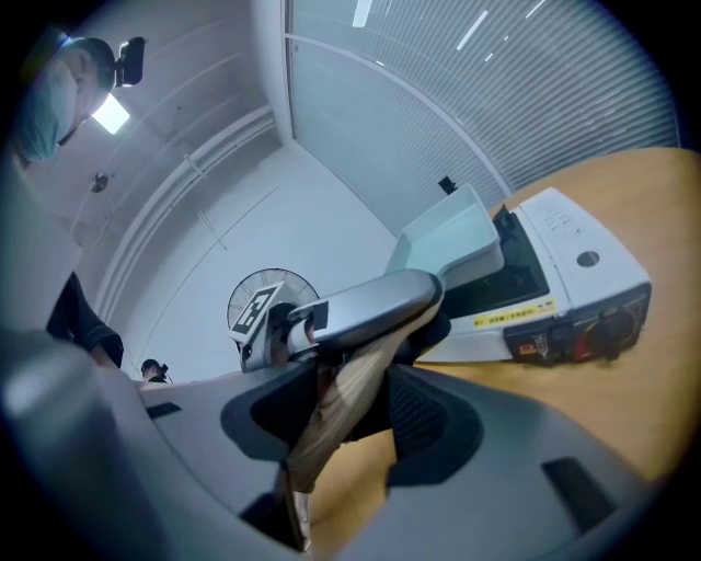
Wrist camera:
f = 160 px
Guess how far the surface at column 272, row 159 is from the lens. Answer in a sentence.

The surface at column 272, row 159 is at a depth of 1.74m.

Does the surface at column 310, row 145 lie beyond 3.2m of the camera? Reply YES or NO.

NO

How far from the camera would you say the surface at column 221, row 299 is? Answer in a sentence.

Seen from the camera, the surface at column 221, row 299 lies at a depth of 1.56m.

Based on this photo, what's the distance between the surface at column 234, row 274 and the surface at column 257, row 260? Answer in a sentence.

The surface at column 234, row 274 and the surface at column 257, row 260 are 0.31m apart.

Find the depth of the surface at column 223, row 198. Answer in a sentence.

The camera is separated from the surface at column 223, row 198 by 1.63m.

